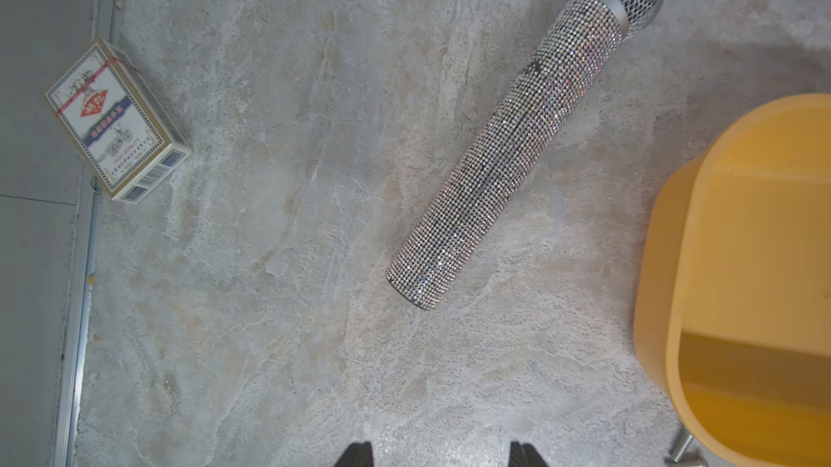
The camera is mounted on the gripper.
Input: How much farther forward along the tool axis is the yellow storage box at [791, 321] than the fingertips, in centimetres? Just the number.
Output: 11.0
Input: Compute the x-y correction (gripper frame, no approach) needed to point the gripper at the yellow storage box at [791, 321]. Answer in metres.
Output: 0.214 to the right, then 0.038 down
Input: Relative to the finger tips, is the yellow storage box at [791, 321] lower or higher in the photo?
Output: higher
